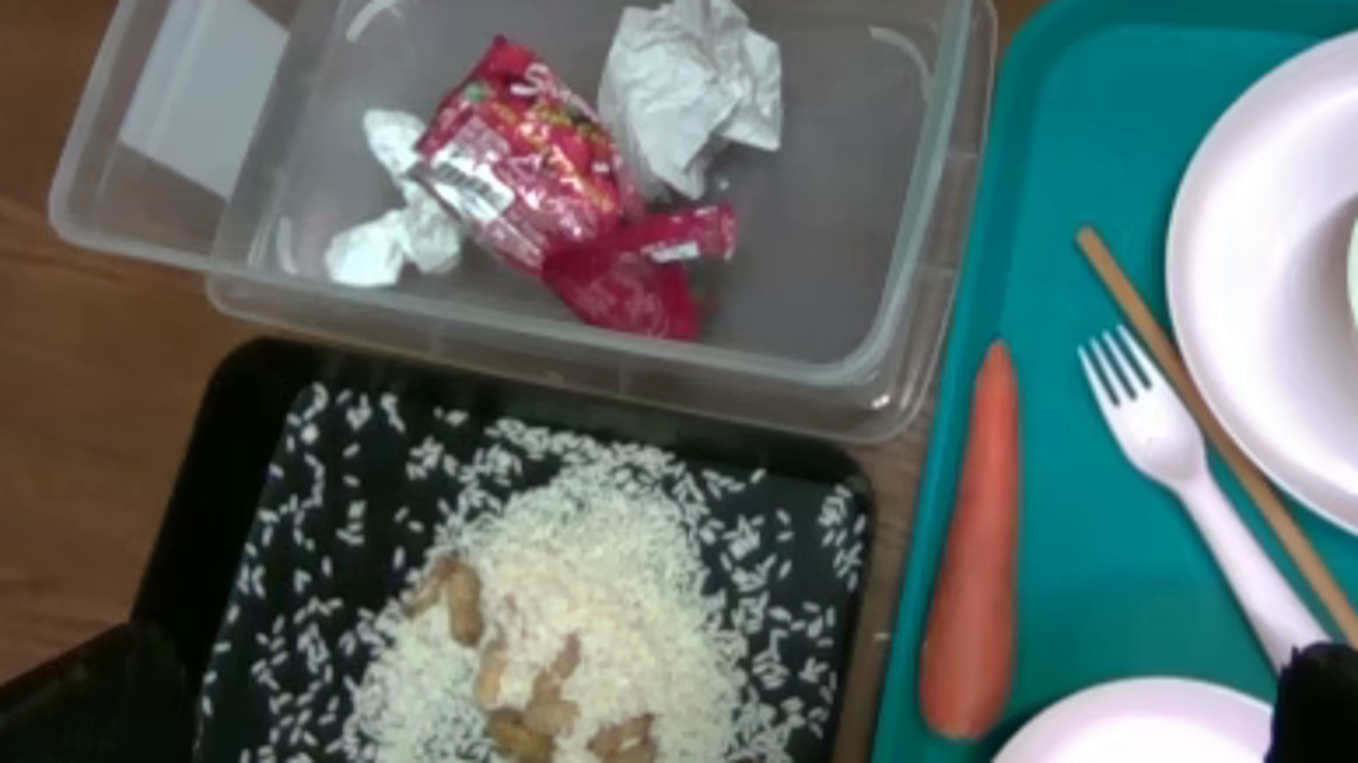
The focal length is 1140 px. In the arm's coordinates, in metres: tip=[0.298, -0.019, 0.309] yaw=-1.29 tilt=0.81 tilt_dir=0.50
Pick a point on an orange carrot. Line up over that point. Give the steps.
Orange carrot: pixel (967, 652)
Where the gripper would land: (933, 683)
Offset right in the image ≈ 0.011 m
Offset up in the image ≈ 0.009 m
Image right, in the arm's axes = (cos(yaw), sin(yaw)) = (cos(-1.29), sin(-1.29)) = (0.277, -0.961)
Image up, in the arm's axes = (-sin(yaw), cos(yaw)) = (0.961, 0.277)
Move = offset right × image right + offset up × image up = 0.011 × (0.277, -0.961) + 0.009 × (0.961, 0.277) = (0.012, -0.008) m
Target = tip + move = (0.298, -0.019) + (0.012, -0.008) = (0.310, -0.027) m
Distance to move = √(0.012² + (-0.008)²) = 0.014 m
Lined up before moving (within 0.02 m)? 0.014 < 0.02, so yes
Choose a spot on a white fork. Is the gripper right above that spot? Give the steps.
White fork: pixel (1146, 418)
Where the gripper would land: (933, 683)
Offset right in the image ≈ 0.075 m
Offset up in the image ≈ 0.086 m
Image right, in the arm's axes = (cos(yaw), sin(yaw)) = (cos(-1.29), sin(-1.29)) = (0.277, -0.961)
Image up, in the arm's axes = (-sin(yaw), cos(yaw)) = (0.961, 0.277)
Move = offset right × image right + offset up × image up = 0.075 × (0.277, -0.961) + 0.086 × (0.961, 0.277) = (0.103, -0.048) m
Target = tip + move = (0.298, -0.019) + (0.103, -0.048) = (0.401, -0.067) m
Distance to move = √(0.103² + (-0.048)²) = 0.114 m
Lined up (within 0.02 m)? 0.114 ≥ 0.02, so no
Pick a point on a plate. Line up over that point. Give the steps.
Plate: pixel (1296, 155)
Where the gripper would land: (933, 683)
Offset right in the image ≈ 0.134 m
Offset up in the image ≈ 0.176 m
Image right, in the arm's axes = (cos(yaw), sin(yaw)) = (cos(-1.29), sin(-1.29)) = (0.277, -0.961)
Image up, in the arm's axes = (-sin(yaw), cos(yaw)) = (0.961, 0.277)
Move = offset right × image right + offset up × image up = 0.134 × (0.277, -0.961) + 0.176 × (0.961, 0.277) = (0.206, -0.080) m
Target = tip + move = (0.298, -0.019) + (0.206, -0.080) = (0.504, -0.099) m
Distance to move = √(0.206² + (-0.080)²) = 0.221 m
Lined up before moving (within 0.02 m)? 0.221 ≥ 0.02, so no
